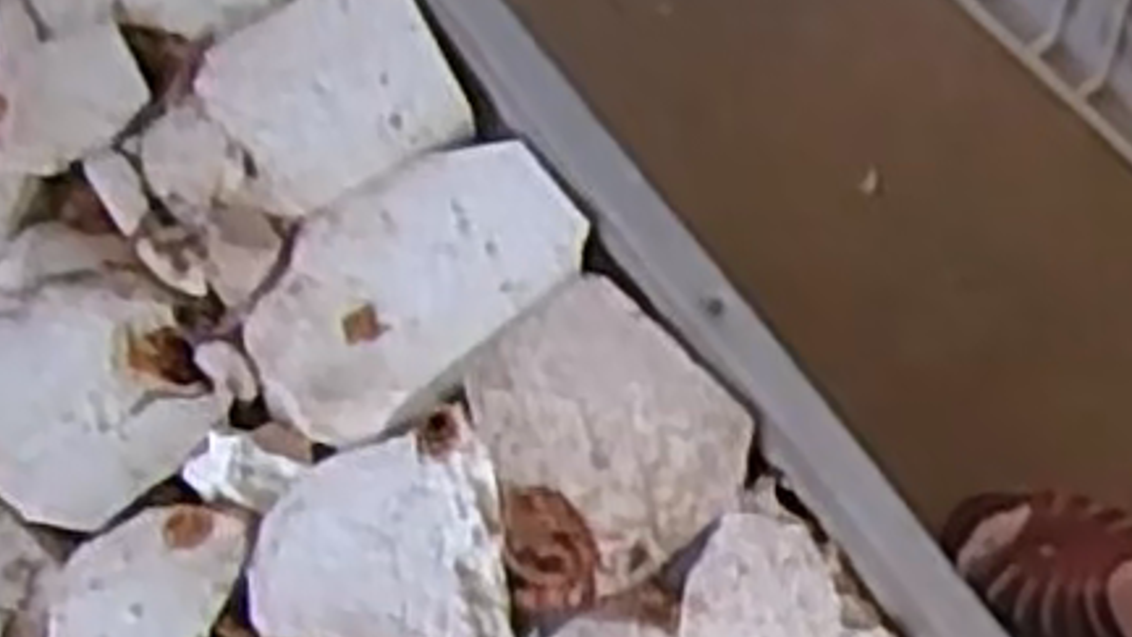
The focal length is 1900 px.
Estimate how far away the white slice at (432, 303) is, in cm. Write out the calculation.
Opposite edges: (267, 406), (539, 160)
True size: about 9.4 cm
Size in the image = sqrt((539 - 267)^2 + (406 - 160)^2) = 367 px
Depth = focal length * true size / size in the image = 1900 * 9.4 / 367 = 48.7 cm
